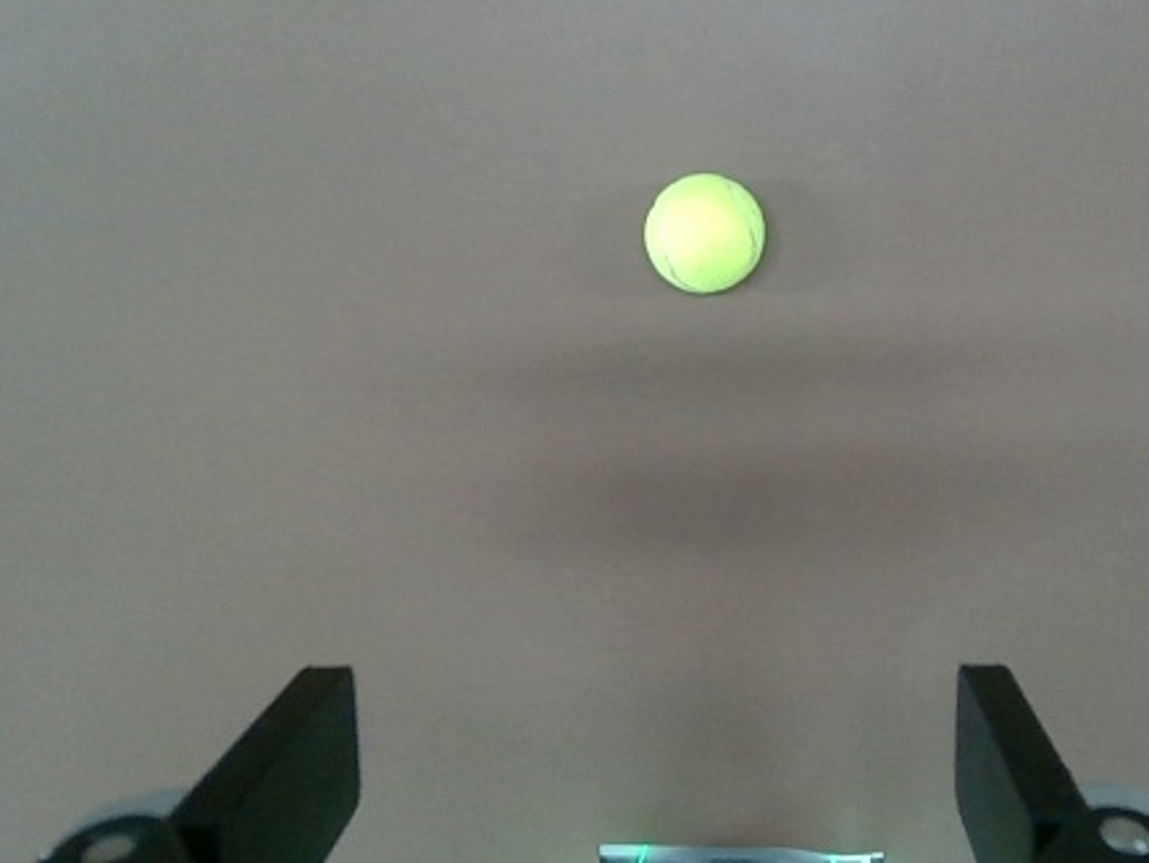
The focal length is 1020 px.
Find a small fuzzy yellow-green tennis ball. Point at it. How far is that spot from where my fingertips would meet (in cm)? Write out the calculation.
Where the fingertips would meet: at (662, 686), depth ~ 16.4 cm
Small fuzzy yellow-green tennis ball: at (703, 230), depth ~ 55.3 cm
Forward = object depth - fingertip depth = 55.3 - 16.4 = 38.9 cm
Right of the fingertips ~ -0.2 cm
Down from the fingertips ~ -10.1 cm
Distance = sqrt(forward**2 + right**2 + down**2) = sqrt(38.9**2 + (-0.2)**2 + (-10.1)**2) = 40.2 cm
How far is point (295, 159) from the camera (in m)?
0.60
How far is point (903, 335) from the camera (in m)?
0.61
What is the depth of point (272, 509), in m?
0.65
